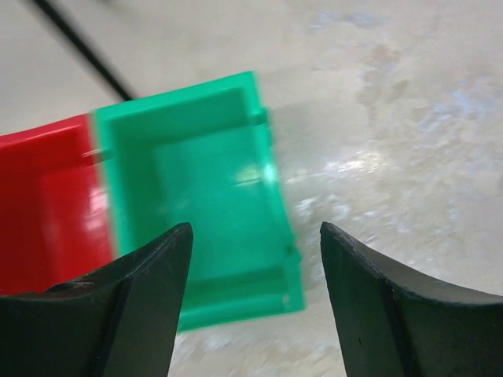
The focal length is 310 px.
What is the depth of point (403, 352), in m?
0.066
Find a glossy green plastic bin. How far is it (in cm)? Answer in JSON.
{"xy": [187, 152], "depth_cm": 28.9}
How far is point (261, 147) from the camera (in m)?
0.208
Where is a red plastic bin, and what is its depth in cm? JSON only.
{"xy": [55, 229], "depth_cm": 29.9}
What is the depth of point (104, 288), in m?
0.070
